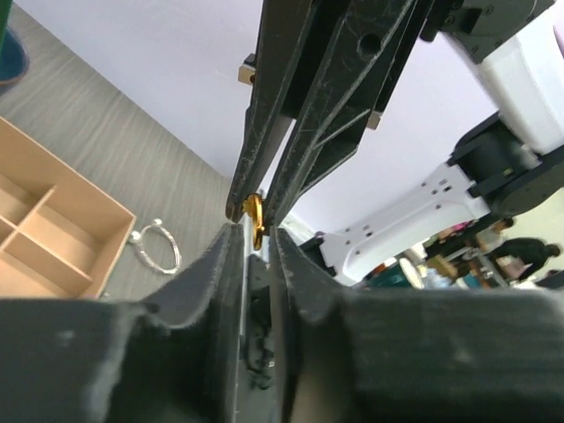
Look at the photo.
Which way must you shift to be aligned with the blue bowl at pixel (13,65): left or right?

left

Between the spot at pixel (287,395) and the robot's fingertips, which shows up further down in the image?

the spot at pixel (287,395)

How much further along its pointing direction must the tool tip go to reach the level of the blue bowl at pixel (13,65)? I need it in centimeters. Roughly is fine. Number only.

29

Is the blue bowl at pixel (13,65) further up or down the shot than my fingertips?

up

